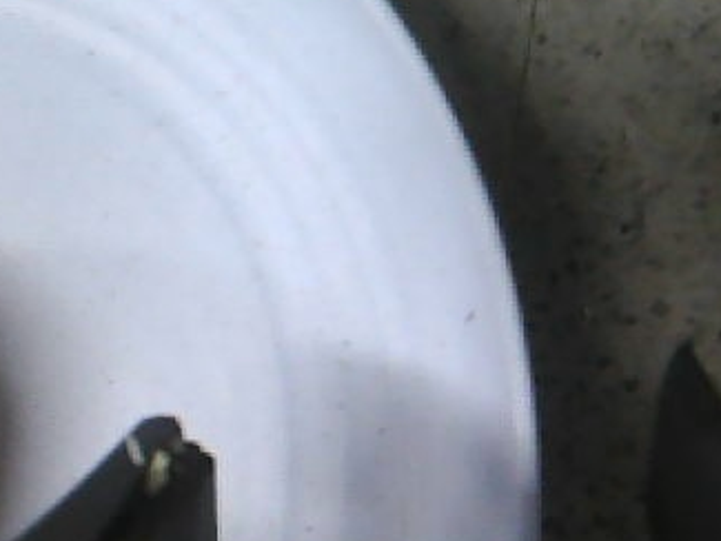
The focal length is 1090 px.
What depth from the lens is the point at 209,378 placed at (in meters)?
0.170

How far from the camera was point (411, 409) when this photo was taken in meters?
0.151

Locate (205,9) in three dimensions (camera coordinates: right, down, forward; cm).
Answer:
(-2.4, -4.0, 16.8)

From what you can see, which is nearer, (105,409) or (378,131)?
(378,131)

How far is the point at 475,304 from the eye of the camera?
0.138 metres

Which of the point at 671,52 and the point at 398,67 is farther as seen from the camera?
the point at 671,52

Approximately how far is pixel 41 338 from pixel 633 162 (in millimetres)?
97

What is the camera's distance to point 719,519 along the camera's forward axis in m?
0.093

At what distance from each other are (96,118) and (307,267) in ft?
0.149

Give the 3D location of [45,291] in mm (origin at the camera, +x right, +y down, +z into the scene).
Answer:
(-51, 3, 179)

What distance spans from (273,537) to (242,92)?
6.7 centimetres

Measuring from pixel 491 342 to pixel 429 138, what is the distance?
0.027 m

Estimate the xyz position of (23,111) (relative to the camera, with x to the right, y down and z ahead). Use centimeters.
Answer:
(-5.6, -2.7, 18.3)

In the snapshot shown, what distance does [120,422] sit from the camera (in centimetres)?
17.3

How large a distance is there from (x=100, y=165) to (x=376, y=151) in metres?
0.052

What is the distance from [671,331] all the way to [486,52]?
5.2cm

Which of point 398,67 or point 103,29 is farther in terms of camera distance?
point 103,29

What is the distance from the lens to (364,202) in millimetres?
156

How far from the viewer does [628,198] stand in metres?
0.163

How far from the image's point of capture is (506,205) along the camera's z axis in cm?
16.7

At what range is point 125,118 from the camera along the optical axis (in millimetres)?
178
